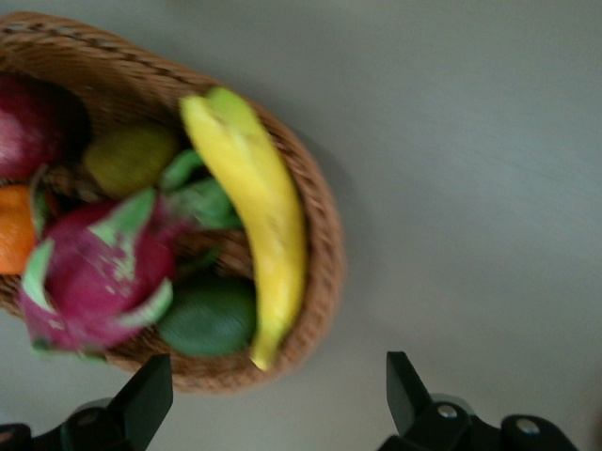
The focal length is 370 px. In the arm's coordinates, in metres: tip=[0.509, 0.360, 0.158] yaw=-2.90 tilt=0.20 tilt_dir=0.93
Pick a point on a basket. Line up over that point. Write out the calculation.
Basket: pixel (324, 253)
Where the gripper would land: (308, 275)
Offset right in the image ≈ 0.012 m
Offset up in the image ≈ 0.020 m
Image right, in the arm's axes = (cos(yaw), sin(yaw)) = (cos(-2.90), sin(-2.90)) = (-0.971, -0.239)
Image up, in the arm's axes = (-sin(yaw), cos(yaw)) = (0.239, -0.971)
Move = offset right * image right + offset up * image up = 0.012 * (-0.971, -0.239) + 0.020 * (0.239, -0.971) = (-0.007, -0.022) m
New position = tip + move = (0.509, 0.360) + (-0.007, -0.022) = (0.502, 0.338) m
Distance to move = sqrt((-0.007)^2 + (-0.022)^2) = 0.023 m
Lined up before the move (within 0.02 m)? 0.023 >= 0.02, so no
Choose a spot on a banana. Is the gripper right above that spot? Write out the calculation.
Banana: pixel (259, 216)
Where the gripper would land: (308, 275)
Offset right in the image ≈ -0.030 m
Offset up in the image ≈ 0.047 m
Image right, in the arm's axes = (cos(yaw), sin(yaw)) = (cos(-2.90), sin(-2.90)) = (-0.971, -0.239)
Image up, in the arm's axes = (-sin(yaw), cos(yaw)) = (0.239, -0.971)
Move = offset right * image right + offset up * image up = -0.030 * (-0.971, -0.239) + 0.047 * (0.239, -0.971) = (0.040, -0.038) m
New position = tip + move = (0.509, 0.360) + (0.040, -0.038) = (0.549, 0.322) m
Distance to move = sqrt(0.040^2 + (-0.038)^2) = 0.055 m
Lined up (within 0.02 m)? 0.055 >= 0.02, so no
